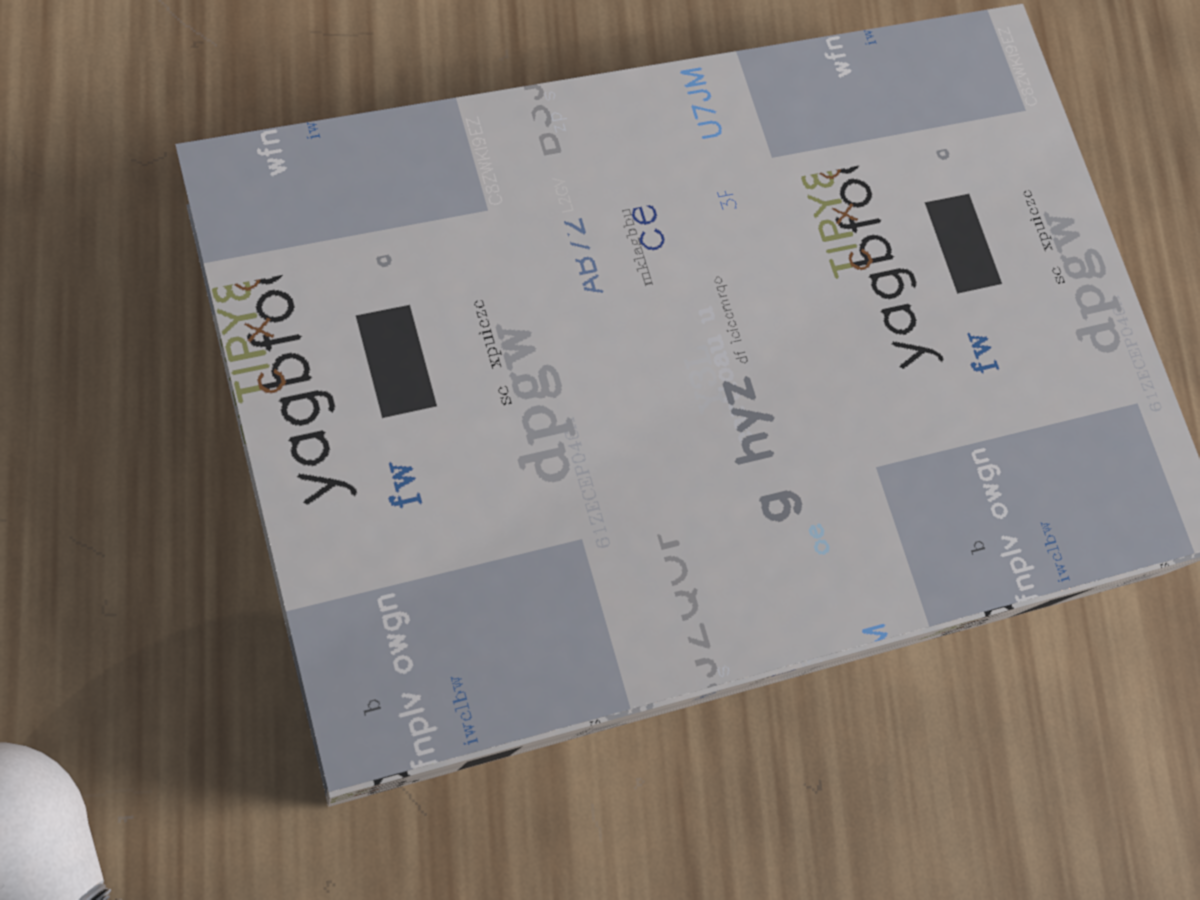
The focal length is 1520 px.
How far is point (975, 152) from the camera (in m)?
0.350
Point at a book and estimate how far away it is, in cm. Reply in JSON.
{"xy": [678, 384], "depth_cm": 32.0}
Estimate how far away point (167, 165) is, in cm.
34.5
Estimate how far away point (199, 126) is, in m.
0.350
